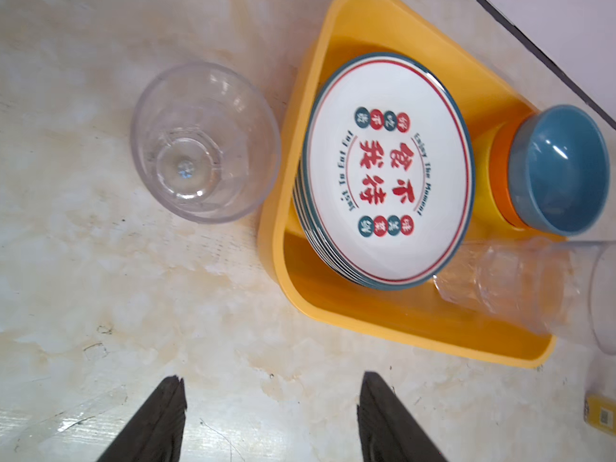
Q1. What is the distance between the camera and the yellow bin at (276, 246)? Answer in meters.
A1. 0.208 m.

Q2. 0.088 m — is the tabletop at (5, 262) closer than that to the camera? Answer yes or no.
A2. No.

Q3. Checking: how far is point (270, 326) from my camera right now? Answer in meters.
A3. 0.285 m.

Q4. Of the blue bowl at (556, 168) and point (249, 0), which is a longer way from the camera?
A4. The blue bowl at (556, 168).

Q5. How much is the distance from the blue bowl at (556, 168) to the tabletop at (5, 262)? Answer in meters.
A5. 0.503 m.

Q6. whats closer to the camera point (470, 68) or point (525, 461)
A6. Point (470, 68).

